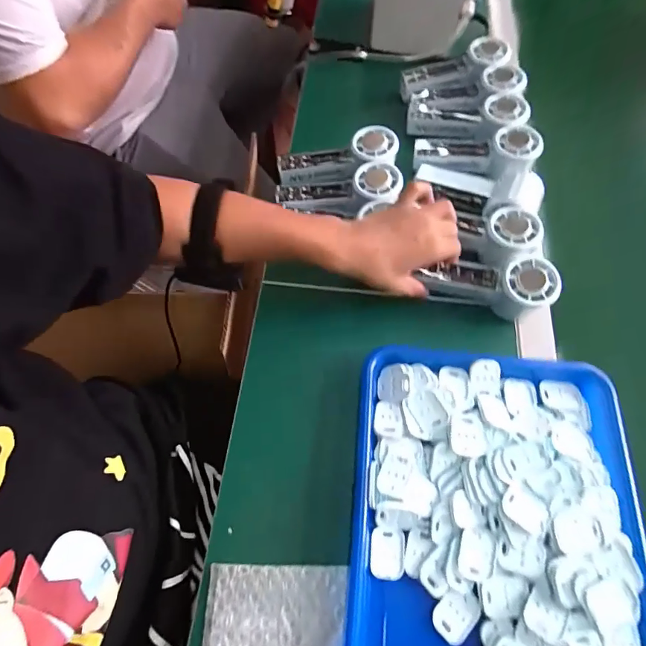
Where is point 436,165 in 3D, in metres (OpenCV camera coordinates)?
(0.147, -0.204, 0.538)

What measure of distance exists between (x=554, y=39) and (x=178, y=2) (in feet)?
4.866

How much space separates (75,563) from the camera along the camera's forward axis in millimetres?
318

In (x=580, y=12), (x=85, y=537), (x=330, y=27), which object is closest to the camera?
(x=85, y=537)

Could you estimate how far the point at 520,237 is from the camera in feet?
1.465

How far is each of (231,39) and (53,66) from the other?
547 millimetres

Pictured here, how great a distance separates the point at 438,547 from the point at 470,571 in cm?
3.0

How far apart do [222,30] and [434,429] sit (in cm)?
103.9

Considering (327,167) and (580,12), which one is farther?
(580,12)

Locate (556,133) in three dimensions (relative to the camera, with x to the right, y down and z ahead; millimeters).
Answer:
(976, -793, 1734)

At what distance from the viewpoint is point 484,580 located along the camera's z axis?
0.350 meters

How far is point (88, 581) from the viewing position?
0.320 m

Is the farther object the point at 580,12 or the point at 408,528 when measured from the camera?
the point at 580,12

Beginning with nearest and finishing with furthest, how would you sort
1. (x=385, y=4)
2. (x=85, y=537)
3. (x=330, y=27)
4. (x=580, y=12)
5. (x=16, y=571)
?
(x=16, y=571)
(x=85, y=537)
(x=385, y=4)
(x=330, y=27)
(x=580, y=12)

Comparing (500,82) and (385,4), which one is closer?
(500,82)

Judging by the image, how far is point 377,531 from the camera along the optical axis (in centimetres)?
37.8

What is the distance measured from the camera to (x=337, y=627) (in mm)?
349

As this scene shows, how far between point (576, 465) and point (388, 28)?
66.1 cm

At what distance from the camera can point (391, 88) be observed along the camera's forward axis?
628 millimetres

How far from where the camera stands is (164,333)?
20.54 inches

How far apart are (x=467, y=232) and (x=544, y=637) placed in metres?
0.382

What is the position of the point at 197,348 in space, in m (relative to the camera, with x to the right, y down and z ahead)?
(-0.160, 0.033, 0.530)

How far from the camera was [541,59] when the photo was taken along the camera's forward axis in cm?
161.9
